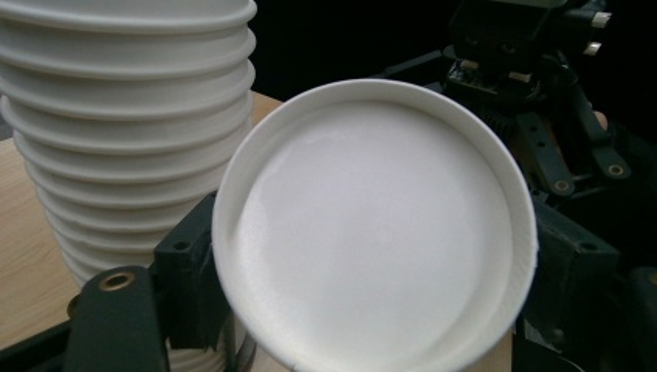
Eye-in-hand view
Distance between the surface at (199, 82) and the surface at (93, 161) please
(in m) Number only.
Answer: 0.044
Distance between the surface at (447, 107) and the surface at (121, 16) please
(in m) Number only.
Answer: 0.094
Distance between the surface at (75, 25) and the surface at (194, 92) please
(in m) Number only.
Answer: 0.035
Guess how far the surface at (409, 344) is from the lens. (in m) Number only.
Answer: 0.067
